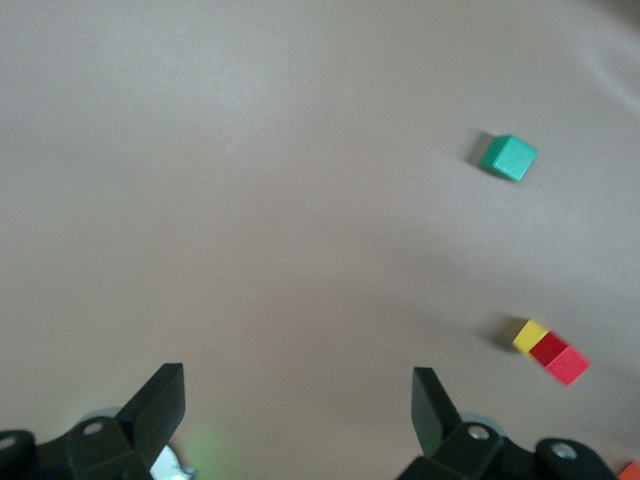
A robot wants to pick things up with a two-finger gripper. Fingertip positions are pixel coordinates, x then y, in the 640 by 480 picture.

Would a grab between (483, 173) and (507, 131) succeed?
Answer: Yes

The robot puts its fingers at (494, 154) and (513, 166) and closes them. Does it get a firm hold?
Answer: No

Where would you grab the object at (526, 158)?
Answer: [[486, 182], [522, 132]]

